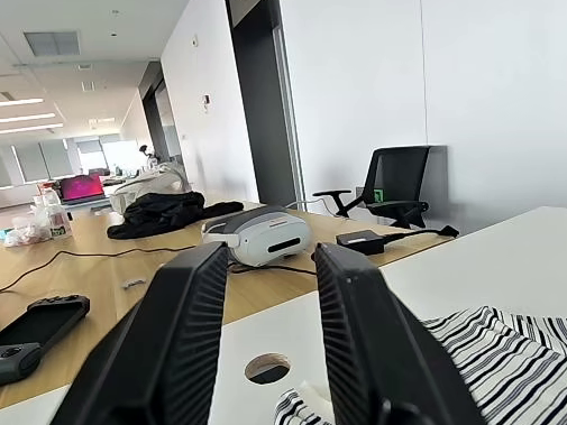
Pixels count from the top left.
Prompt: Where along the depth axis is the point at 254,347, counting from the camera? A rough figure will do.
Response: 15 inches

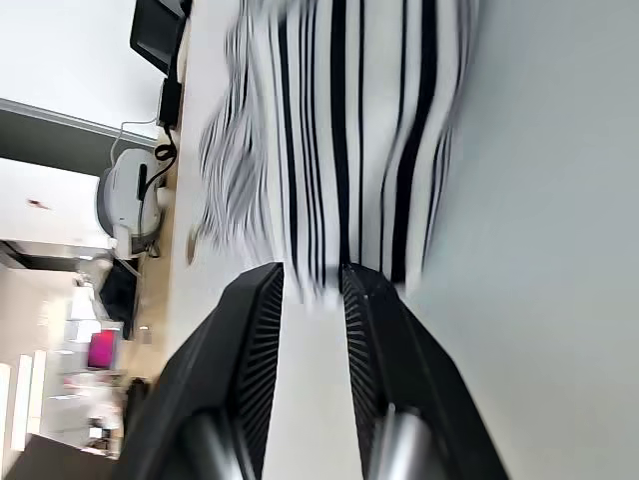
Prompt: Where along the depth axis is the point at 280,278, counting from the camera? A rough figure will do.
Response: 3 inches

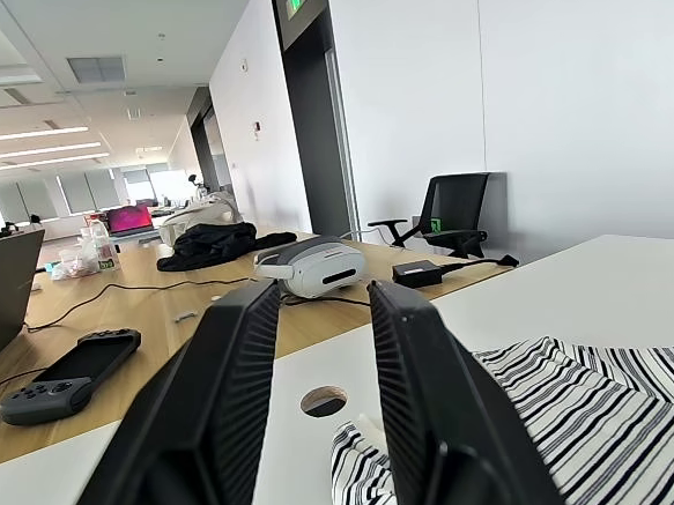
Prompt: Where along the depth axis is the point at 150,280, counting from the camera? A rough figure will do.
Response: 40 inches

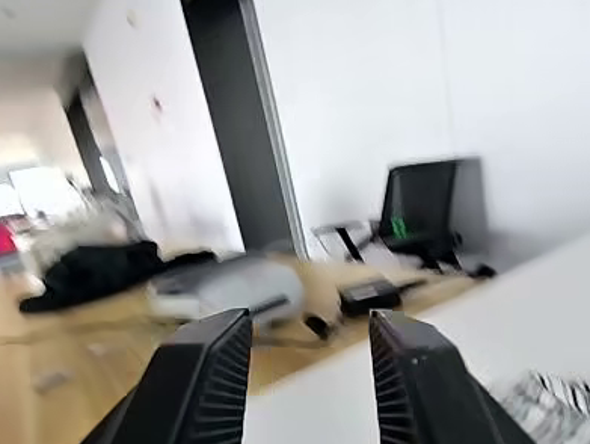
Prompt: Where along the depth axis is the point at 278,407, counting from the camera? A rough figure will do.
Response: 16 inches

